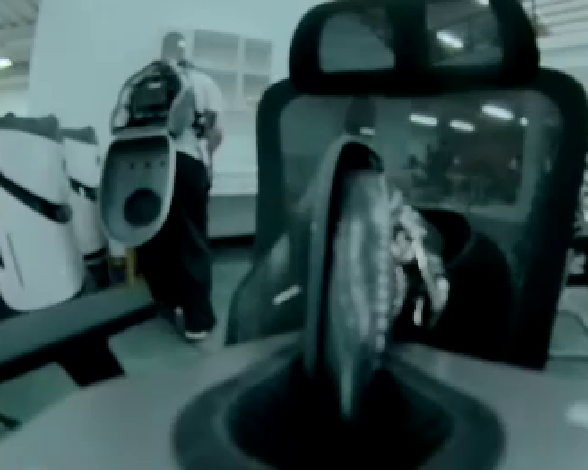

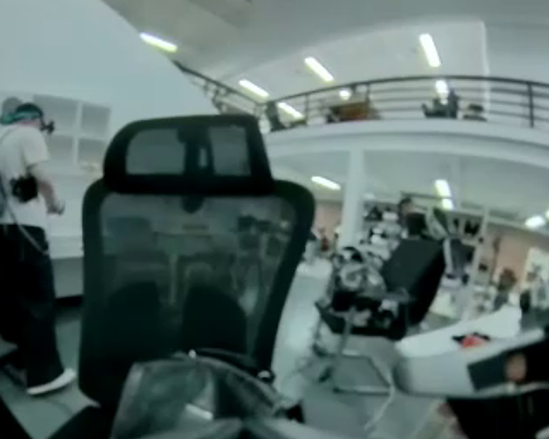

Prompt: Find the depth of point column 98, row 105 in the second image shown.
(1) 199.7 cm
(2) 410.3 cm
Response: 1

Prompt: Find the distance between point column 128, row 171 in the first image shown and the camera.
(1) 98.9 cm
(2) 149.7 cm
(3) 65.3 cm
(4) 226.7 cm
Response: 1

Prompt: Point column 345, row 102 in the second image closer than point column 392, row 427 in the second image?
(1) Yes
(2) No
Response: 2

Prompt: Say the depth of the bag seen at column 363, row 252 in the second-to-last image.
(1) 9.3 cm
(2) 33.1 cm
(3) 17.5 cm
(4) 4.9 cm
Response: 1

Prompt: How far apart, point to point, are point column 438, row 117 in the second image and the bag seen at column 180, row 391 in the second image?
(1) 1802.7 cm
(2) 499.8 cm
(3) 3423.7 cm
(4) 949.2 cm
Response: 2

